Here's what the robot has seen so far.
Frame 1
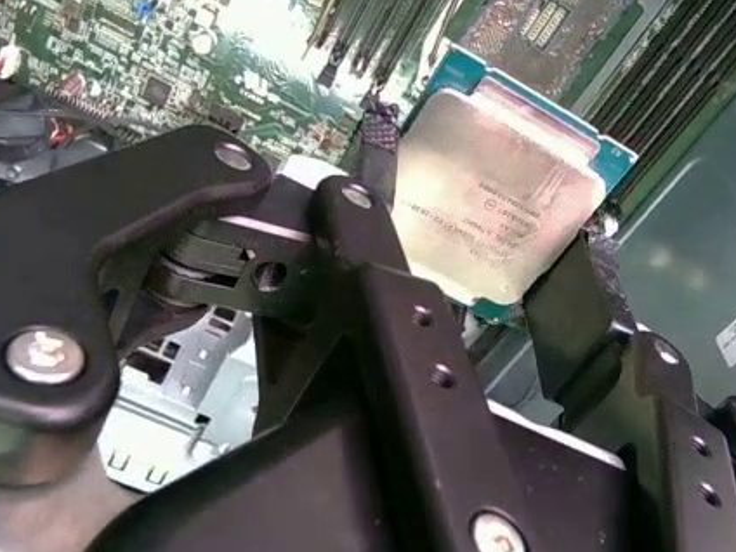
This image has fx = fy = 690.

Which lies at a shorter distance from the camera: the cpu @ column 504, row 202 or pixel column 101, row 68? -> cpu @ column 504, row 202
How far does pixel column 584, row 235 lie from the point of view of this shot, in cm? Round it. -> 15
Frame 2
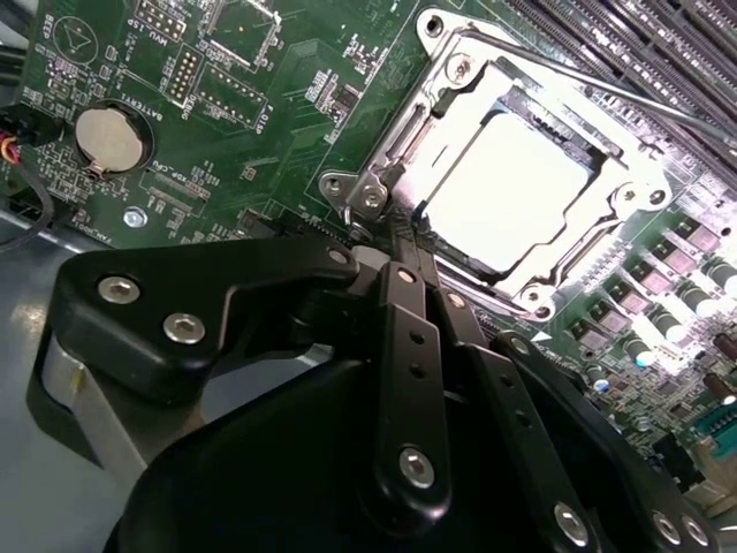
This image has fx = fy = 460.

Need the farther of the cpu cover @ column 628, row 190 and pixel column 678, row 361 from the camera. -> pixel column 678, row 361
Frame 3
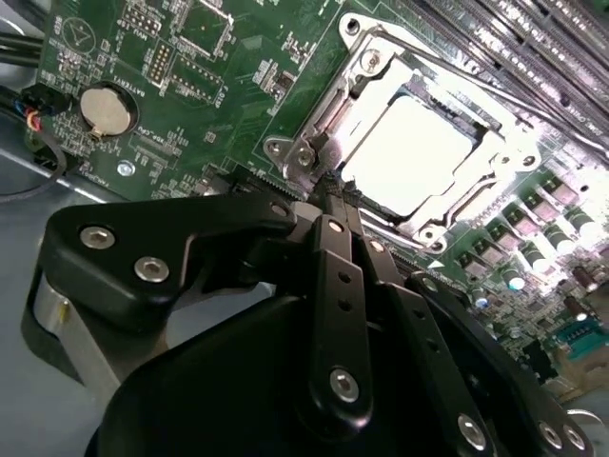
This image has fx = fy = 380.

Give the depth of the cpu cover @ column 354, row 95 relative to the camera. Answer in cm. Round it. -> 14
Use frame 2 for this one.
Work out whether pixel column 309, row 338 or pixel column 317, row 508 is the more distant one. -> pixel column 309, row 338
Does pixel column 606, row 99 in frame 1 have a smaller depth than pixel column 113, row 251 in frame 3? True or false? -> False
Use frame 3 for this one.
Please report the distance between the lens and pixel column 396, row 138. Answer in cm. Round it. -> 15
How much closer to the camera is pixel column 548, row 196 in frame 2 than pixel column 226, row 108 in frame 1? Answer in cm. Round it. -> 17
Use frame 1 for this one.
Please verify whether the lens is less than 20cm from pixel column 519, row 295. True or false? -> True
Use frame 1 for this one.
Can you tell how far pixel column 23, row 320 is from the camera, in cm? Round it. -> 7
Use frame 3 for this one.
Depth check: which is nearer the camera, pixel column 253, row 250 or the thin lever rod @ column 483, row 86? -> pixel column 253, row 250
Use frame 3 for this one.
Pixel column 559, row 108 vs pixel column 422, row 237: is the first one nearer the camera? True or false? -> True
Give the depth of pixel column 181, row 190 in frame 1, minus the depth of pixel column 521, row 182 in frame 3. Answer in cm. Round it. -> -7
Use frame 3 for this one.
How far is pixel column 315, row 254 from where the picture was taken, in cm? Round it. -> 10
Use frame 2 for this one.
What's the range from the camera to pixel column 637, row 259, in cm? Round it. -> 17
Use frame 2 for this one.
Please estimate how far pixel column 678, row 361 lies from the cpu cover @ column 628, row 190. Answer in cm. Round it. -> 9
